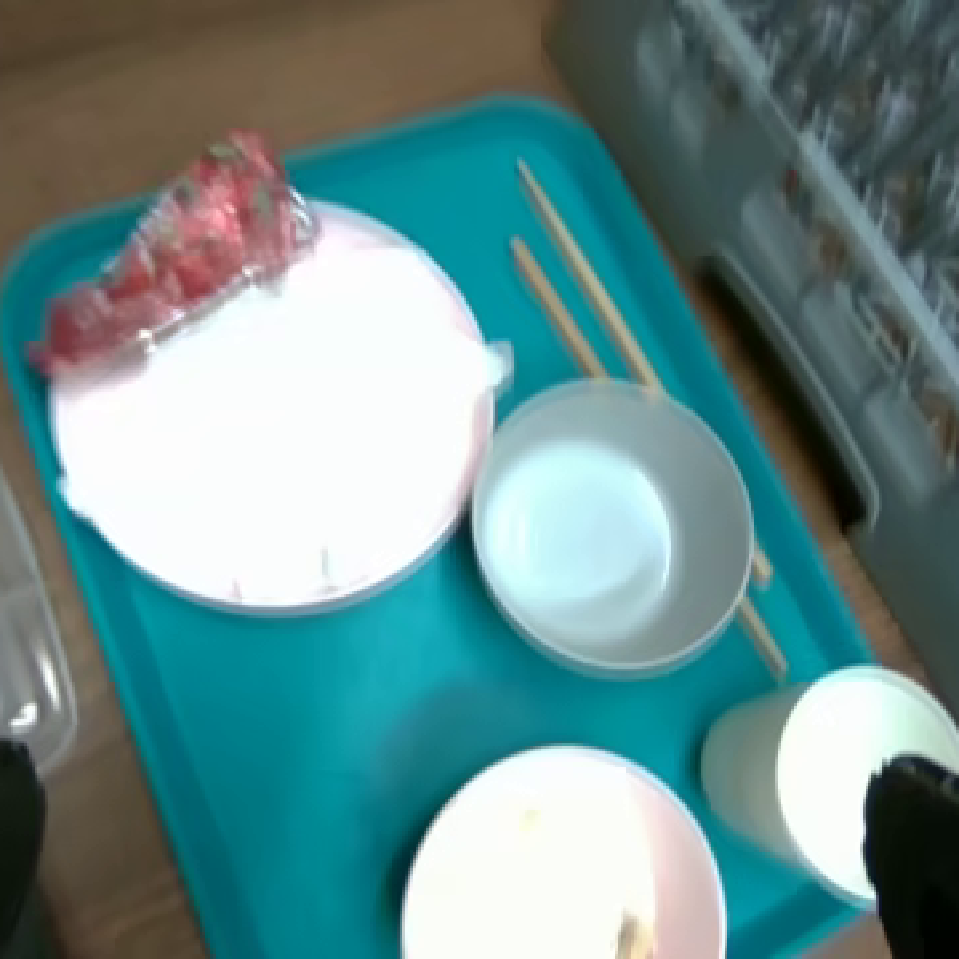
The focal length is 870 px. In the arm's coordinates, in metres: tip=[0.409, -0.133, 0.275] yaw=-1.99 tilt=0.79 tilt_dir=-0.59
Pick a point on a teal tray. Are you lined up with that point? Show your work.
Teal tray: at (315, 723)
Where the gripper would land if lowered straight down: (338, 769)
Gap right in the image ≈ -0.010 m
Gap up in the image ≈ 0.017 m
Image right, in the arm's axes = (cos(yaw), sin(yaw)) = (cos(-1.99), sin(-1.99)) = (-0.407, -0.913)
Image up, in the arm's axes = (-sin(yaw), cos(yaw)) = (0.913, -0.407)
Move = gap right × image right + gap up × image up = -0.010 × (-0.407, -0.913) + 0.017 × (0.913, -0.407) = (0.020, 0.002) m
Target = tip + move = (0.409, -0.133) + (0.020, 0.002) = (0.429, -0.131) m
Length of the move = √(0.020² + 0.002²) = 0.02010 m
Lined up (within 0.02 m)? 0.02010 ≥ 0.02, so no
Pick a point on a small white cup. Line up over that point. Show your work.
Small white cup: at (803, 744)
Where the gripper would land if lowered straight down: (338, 769)
Gap right in the image ≈ 0.157 m
Gap up in the image ≈ 0.010 m
Image right, in the arm's axes = (cos(yaw), sin(yaw)) = (cos(-1.99), sin(-1.99)) = (-0.407, -0.913)
Image up, in the arm's axes = (-sin(yaw), cos(yaw)) = (0.913, -0.407)
Move = gap right × image right + gap up × image up = 0.157 × (-0.407, -0.913) + 0.010 × (0.913, -0.407) = (-0.055, -0.147) m
Target = tip + move = (0.409, -0.133) + (-0.055, -0.147) = (0.354, -0.280) m
Length of the move = √((-0.055)² + (-0.147)²) = 0.157 m
Lined up already (within 0.02 m)? 0.157 ≥ 0.02, so no
